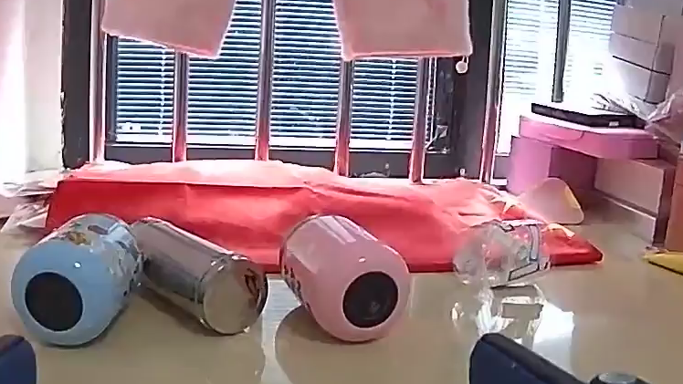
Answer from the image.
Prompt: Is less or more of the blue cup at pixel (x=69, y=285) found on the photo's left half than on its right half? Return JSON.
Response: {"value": "more"}

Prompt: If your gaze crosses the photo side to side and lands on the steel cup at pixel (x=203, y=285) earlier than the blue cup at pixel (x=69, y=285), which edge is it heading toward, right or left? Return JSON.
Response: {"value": "left"}

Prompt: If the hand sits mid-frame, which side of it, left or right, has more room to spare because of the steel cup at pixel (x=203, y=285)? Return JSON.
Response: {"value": "right"}

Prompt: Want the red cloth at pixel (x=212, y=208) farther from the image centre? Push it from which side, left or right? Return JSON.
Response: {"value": "right"}

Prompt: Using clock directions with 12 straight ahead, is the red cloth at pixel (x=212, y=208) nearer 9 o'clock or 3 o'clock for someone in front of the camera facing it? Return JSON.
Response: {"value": "3 o'clock"}

